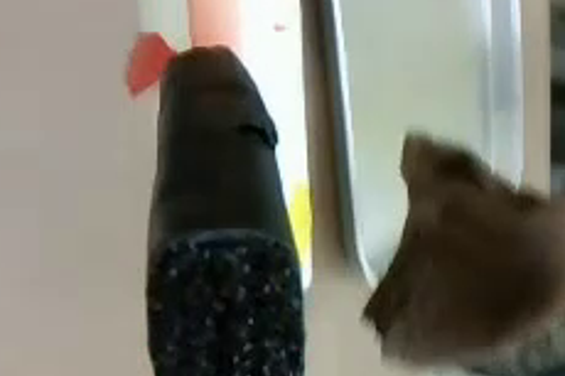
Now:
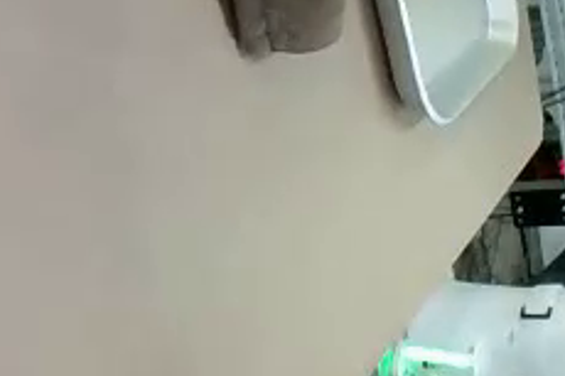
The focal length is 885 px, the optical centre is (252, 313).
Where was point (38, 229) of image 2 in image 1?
out of view
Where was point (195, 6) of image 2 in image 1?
[115, 189]
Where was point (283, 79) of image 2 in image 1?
hidden
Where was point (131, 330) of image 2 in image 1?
out of view
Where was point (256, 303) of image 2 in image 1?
out of view
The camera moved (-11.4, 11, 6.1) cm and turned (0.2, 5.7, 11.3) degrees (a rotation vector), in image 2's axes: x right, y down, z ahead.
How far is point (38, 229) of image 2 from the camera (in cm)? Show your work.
Same point in image 1: out of view, so can't triangulate
Depth by eye ~ 35.8 cm
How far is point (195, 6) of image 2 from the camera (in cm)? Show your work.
Same point in image 1: (115, 189)
Lens distortion: too large to triangulate
Depth by eye ~ 44.0 cm
